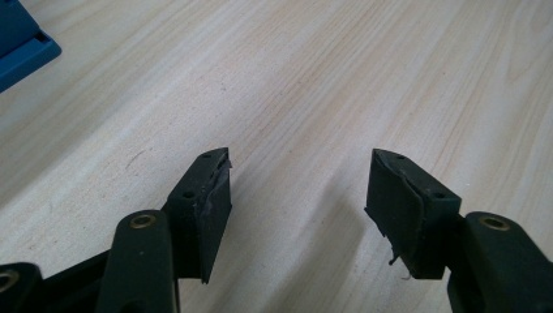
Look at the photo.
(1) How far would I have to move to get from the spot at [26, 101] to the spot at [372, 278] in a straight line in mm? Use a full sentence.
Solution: A straight line from the spot at [26, 101] to the spot at [372, 278] would be 152 mm long.
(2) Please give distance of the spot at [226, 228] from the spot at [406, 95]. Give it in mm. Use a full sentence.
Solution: The spot at [406, 95] lies at a distance from the spot at [226, 228] of about 104 mm.
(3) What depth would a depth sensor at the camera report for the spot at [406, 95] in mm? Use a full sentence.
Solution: The z-distance from the camera to the spot at [406, 95] is 137 mm.
